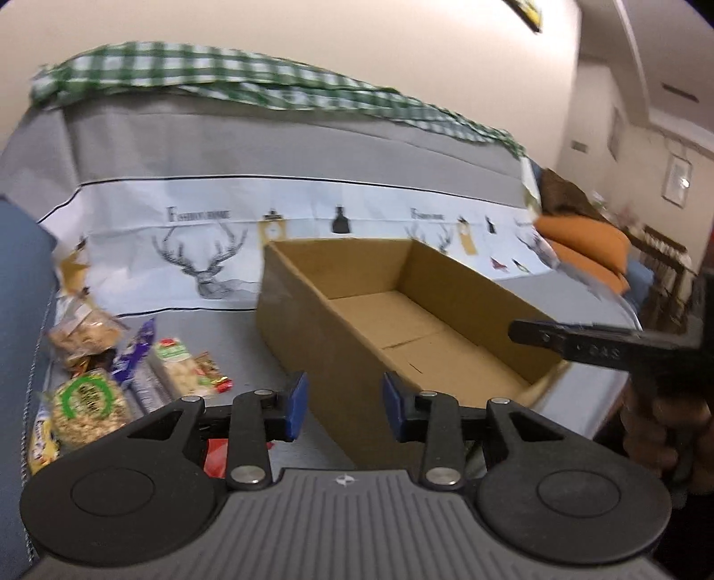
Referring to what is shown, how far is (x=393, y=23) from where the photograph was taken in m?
0.781

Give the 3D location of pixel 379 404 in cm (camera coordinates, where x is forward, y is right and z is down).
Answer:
(26.3, 2.7, 8.7)

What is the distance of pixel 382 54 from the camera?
81.6cm

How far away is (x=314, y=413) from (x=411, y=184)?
0.724 meters

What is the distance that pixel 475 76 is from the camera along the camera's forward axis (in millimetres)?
1056

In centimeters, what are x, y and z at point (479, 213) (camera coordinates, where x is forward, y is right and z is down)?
(106.9, 46.1, -29.8)

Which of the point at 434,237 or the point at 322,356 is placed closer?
the point at 322,356

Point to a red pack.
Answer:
[219, 455]

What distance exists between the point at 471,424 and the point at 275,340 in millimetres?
349

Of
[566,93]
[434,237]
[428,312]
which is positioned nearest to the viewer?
[428,312]

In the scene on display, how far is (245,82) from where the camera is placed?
534 millimetres

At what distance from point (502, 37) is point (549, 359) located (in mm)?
1495

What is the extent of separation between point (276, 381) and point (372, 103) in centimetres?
69.9

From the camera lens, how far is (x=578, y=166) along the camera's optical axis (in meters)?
2.509

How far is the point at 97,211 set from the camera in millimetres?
439

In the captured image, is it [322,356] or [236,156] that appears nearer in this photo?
[322,356]

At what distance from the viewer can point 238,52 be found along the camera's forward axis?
543 mm

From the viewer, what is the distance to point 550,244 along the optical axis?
4.011ft

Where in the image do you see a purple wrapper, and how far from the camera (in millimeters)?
(136,353), 284 millimeters

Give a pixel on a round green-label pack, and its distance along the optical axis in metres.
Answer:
(87, 404), 0.225 metres
